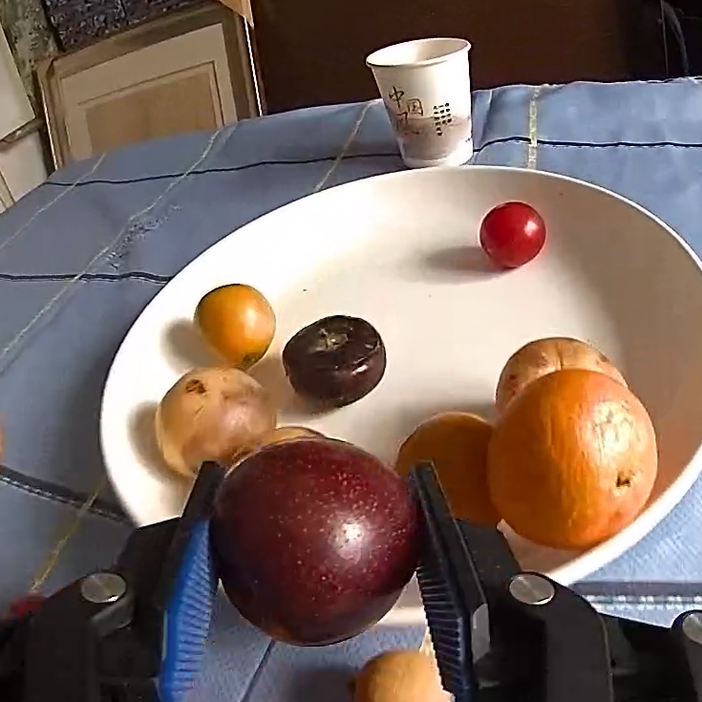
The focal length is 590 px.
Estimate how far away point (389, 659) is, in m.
0.141
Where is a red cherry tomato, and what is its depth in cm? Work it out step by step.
Position in the image: (513, 235)
Edge pixels: (497, 205), (529, 263)
Span in pixels = sqrt((529 - 497)^2 + (263 - 205)^2) = 66 px
Actual span ≈ 3.2 cm
Distance from the camera = focal length * actual span / span in pixels = 590 * 3.2 / 66 = 28.6 cm
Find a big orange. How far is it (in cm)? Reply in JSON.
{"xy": [572, 457], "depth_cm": 13.3}
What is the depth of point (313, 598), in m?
0.093
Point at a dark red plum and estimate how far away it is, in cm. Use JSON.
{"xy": [317, 543], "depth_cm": 9.4}
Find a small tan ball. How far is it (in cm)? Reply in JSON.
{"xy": [400, 696], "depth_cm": 13.0}
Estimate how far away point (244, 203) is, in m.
0.439
